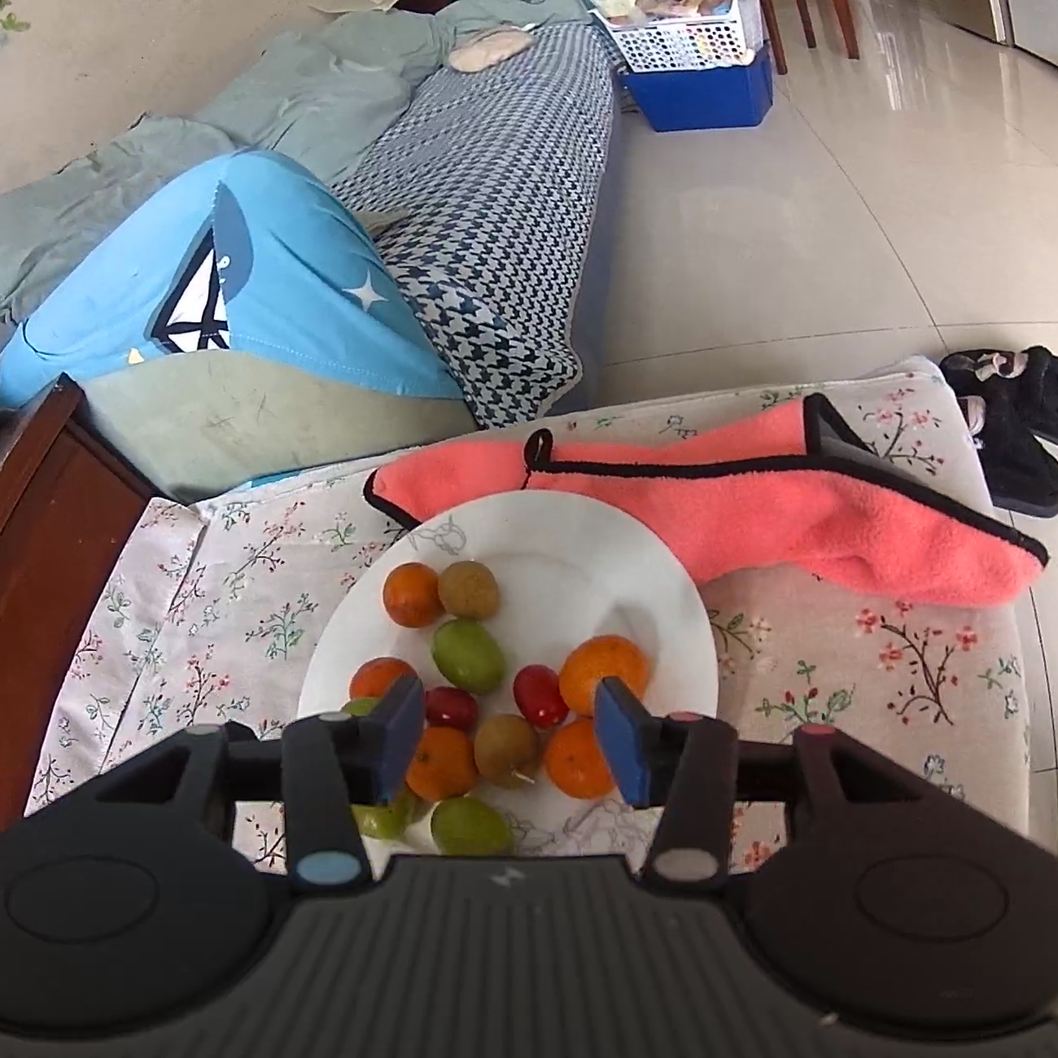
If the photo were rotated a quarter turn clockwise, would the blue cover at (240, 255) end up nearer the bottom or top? top
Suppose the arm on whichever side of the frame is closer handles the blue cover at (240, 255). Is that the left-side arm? yes
